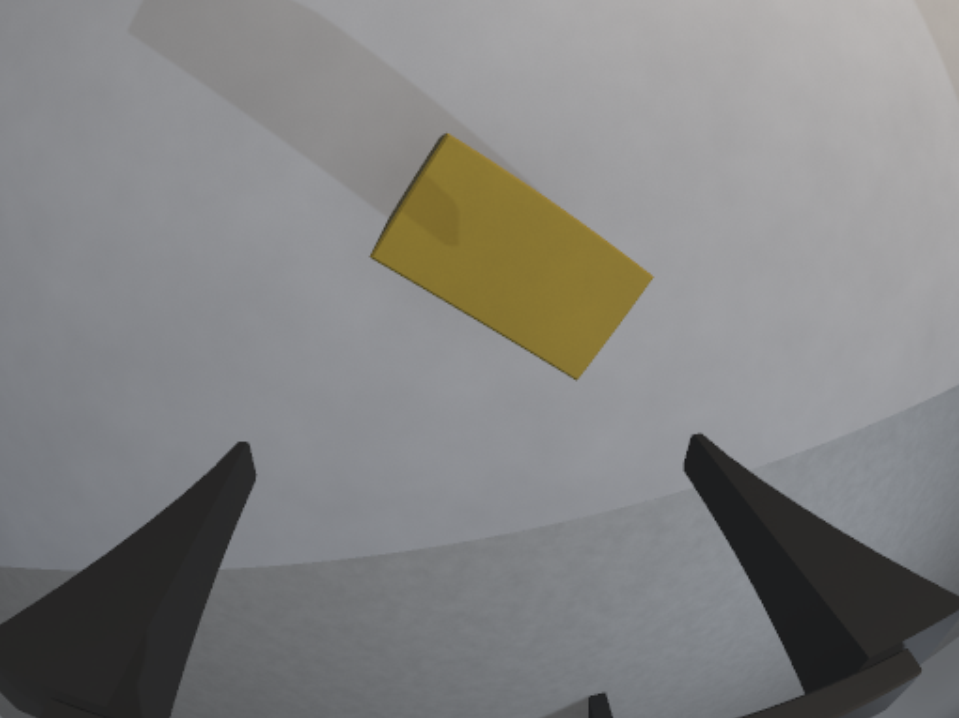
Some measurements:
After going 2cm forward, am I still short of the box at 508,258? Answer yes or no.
Yes
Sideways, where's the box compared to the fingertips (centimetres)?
right 1.1
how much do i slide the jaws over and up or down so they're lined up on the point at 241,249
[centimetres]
left 9.1, up 2.8
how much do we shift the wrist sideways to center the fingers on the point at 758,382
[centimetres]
right 16.2
